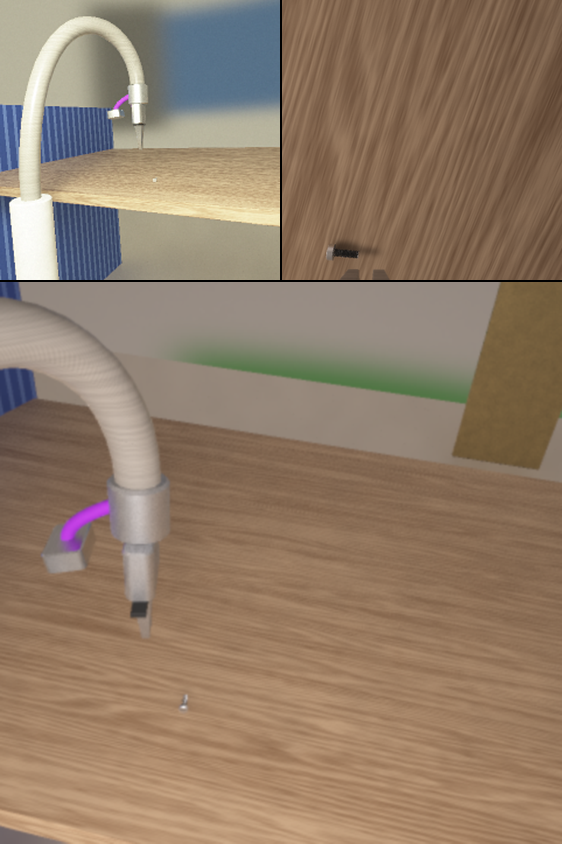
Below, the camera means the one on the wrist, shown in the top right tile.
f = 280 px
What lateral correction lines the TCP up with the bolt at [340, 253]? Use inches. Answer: The TCP must translate sideways to align with the bolt at [340, 253], by 1 in to the left.
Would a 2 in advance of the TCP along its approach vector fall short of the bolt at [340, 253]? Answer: yes
